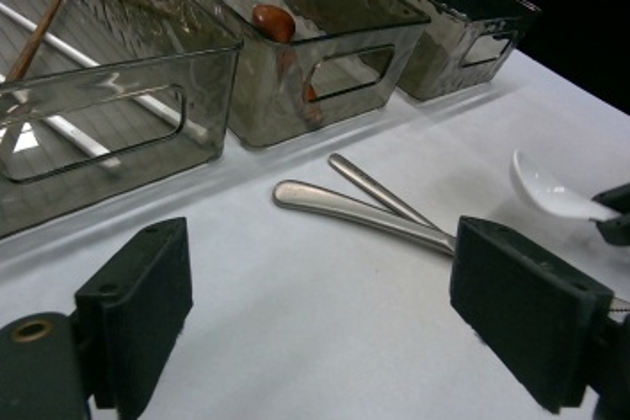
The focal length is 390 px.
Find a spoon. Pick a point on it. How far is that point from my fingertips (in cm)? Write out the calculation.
Where the fingertips would meet: at (324, 239), depth ~ 11.4 cm
Spoon: at (549, 189), depth ~ 25.4 cm
Ahead = object depth - fingertip depth = 25.4 - 11.4 = 14.0 cm
Right of the fingertips ~ 16.1 cm
Down from the fingertips ~ -2.4 cm
Total distance = sqrt(ahead**2 + right**2 + down**2) = sqrt(14.0**2 + 16.1**2 + (-2.4)**2) = 21.5 cm
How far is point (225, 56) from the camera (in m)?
0.19
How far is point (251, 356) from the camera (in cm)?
17.0
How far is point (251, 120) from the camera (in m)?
0.24
